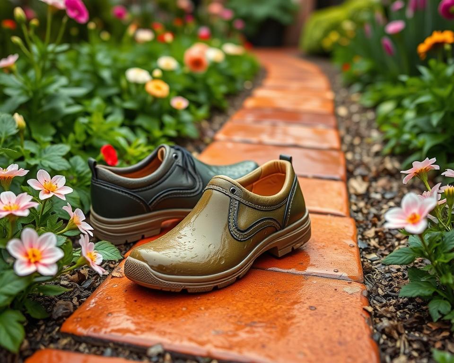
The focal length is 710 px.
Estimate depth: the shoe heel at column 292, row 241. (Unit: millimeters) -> About 1080 millimeters
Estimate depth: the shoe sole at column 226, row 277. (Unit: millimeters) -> About 986 millimeters
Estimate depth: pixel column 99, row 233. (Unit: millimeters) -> About 1144 millimeters
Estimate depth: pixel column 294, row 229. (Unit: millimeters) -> About 1077 millimeters
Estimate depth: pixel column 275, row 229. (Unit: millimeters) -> About 1059 millimeters
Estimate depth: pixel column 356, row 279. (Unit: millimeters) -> About 1028 millimeters
